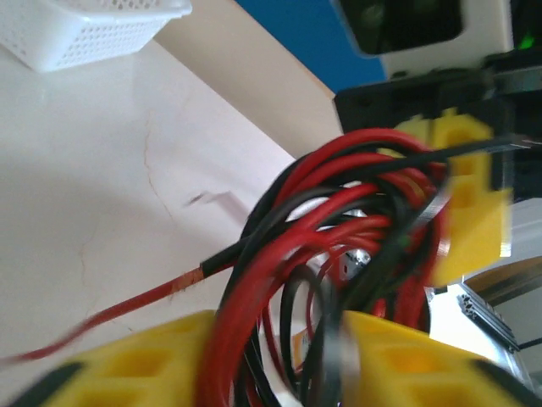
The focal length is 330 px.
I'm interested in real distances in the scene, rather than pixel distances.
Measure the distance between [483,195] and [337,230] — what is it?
0.056 m

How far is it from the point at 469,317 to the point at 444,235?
0.724 meters

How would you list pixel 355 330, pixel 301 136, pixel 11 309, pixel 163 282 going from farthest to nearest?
pixel 301 136, pixel 163 282, pixel 11 309, pixel 355 330

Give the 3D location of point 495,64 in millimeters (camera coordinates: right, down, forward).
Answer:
(94, -58, 138)

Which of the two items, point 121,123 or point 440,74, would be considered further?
point 121,123

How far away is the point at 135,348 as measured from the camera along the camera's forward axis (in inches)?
2.80

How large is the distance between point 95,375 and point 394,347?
0.194ft

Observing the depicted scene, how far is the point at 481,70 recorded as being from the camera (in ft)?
0.445

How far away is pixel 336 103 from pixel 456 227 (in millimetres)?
86

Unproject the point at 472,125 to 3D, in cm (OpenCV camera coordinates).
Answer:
(7.5, -2.9, 12.4)

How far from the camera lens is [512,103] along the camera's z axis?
141 mm

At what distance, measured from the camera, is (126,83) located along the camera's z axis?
451 millimetres

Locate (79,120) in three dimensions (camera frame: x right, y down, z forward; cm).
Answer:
(-21.0, -9.0, 36.0)

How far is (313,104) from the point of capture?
0.642 m

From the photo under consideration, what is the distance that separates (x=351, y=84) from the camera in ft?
1.995

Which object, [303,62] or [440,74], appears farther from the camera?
[303,62]

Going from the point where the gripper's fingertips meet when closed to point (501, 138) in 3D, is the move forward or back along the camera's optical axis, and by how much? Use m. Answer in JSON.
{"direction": "forward", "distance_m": 0.020}

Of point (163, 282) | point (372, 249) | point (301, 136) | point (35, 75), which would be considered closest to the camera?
point (372, 249)

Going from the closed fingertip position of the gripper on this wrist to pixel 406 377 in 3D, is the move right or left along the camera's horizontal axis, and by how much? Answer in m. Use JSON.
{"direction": "right", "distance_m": 0.022}

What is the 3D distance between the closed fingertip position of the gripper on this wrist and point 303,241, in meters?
0.026

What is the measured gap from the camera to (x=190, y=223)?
374mm

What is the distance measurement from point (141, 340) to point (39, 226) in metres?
0.253

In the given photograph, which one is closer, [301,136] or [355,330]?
[355,330]

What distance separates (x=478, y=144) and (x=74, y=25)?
35.0 cm

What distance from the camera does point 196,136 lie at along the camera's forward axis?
48.2cm

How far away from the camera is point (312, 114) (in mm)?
652

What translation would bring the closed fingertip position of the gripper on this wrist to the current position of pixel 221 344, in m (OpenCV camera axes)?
(-0.013, -0.003, -0.018)
